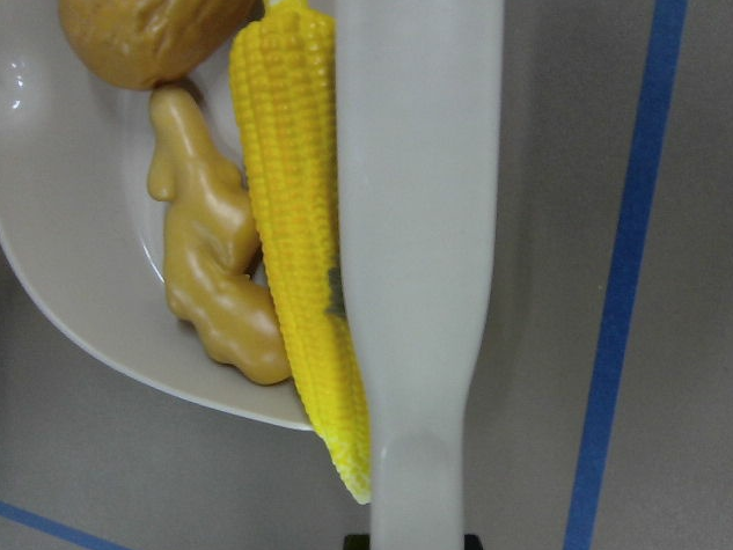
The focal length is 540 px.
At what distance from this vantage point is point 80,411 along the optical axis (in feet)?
0.98

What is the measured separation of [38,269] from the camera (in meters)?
0.22

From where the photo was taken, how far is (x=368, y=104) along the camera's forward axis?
4.32 inches

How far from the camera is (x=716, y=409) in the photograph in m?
0.20

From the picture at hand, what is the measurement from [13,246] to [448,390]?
7.51 inches

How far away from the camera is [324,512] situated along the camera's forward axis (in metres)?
0.26

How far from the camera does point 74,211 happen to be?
9.49 inches

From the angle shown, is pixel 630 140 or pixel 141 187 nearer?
pixel 630 140

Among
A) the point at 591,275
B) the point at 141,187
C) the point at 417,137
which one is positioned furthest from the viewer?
the point at 141,187

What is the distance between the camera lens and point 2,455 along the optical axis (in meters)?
0.33

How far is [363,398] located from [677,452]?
121 millimetres

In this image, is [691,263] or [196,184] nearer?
[691,263]

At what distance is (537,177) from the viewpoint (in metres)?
0.20

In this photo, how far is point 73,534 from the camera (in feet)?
1.04

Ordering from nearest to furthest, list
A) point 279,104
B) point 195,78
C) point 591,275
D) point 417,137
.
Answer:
1. point 417,137
2. point 279,104
3. point 591,275
4. point 195,78

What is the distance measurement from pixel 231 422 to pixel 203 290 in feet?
0.26

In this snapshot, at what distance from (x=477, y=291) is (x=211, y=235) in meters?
0.14

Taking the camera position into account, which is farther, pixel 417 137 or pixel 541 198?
pixel 541 198

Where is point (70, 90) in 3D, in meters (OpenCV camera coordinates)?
(-0.131, -0.081, 0.236)

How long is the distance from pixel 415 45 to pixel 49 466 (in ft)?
1.08

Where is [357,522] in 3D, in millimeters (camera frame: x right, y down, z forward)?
(-4, 116, 252)

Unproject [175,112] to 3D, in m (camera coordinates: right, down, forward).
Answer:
(-0.079, -0.067, 0.223)

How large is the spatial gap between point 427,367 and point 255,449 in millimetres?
175
